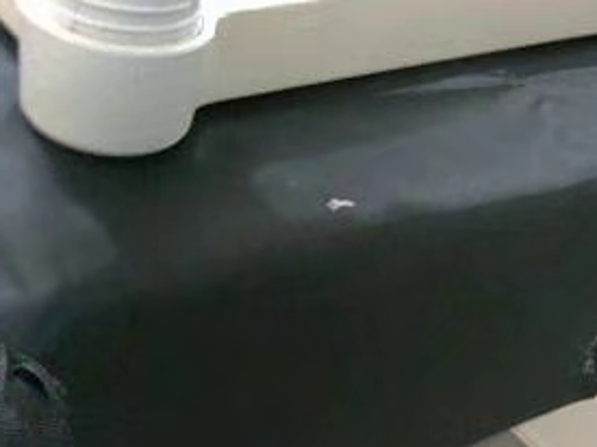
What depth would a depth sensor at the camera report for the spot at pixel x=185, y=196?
22.2 centimetres.

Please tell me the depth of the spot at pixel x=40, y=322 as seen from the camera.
18.3 centimetres.

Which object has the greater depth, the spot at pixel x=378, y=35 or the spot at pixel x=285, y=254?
The spot at pixel x=378, y=35.

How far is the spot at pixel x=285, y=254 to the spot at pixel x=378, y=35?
10.6 centimetres.

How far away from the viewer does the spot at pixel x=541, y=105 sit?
31.9 centimetres.

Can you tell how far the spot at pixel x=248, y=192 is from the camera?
23.0 centimetres.

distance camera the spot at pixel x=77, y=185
21.6 centimetres.

